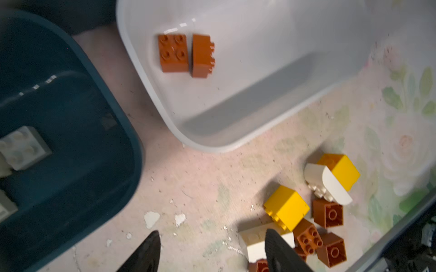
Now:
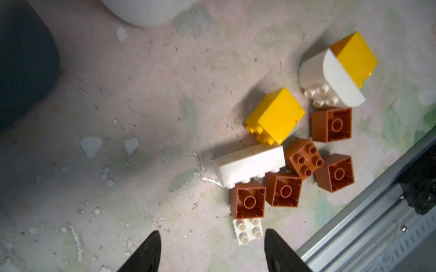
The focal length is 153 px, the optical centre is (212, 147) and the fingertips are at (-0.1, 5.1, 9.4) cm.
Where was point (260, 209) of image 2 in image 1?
out of view
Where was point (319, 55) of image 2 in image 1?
[319, 166]
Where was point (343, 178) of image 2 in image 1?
[337, 256]
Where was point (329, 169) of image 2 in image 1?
[326, 248]
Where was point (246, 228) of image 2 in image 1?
out of view
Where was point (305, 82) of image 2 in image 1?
[309, 179]
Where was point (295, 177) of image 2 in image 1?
[301, 254]
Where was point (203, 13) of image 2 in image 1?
[241, 130]
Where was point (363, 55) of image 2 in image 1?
[350, 170]
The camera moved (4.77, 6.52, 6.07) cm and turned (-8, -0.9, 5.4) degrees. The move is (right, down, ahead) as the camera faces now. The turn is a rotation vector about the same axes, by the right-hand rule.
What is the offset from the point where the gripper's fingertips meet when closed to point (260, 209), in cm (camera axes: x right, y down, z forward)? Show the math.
Same point in image 1: out of view, so can't triangulate
Depth: about 16.6 cm
Right of the camera: about 5.2 cm
Down from the camera: about 6.3 cm
From the fingertips = (right, down, depth) - fingertips = (5.2, 6.3, 16.6) - (-0.1, 5.1, 9.4) = (5.3, 1.2, 7.2) cm
Is that point where the fingertips would close? no
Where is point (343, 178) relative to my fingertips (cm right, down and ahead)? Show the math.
Same point in image 1: (337, 256)
Lens distortion: small, but non-square pixels can throw off triangulation
Depth: about 18.3 cm
Right of the camera: about 15.7 cm
Down from the camera: about 3.5 cm
From the fingertips = (right, down, depth) - fingertips = (15.7, 3.5, 18.3) - (-0.1, 5.1, 9.4) = (15.8, -1.6, 8.9) cm
Is that point where the fingertips would close? no
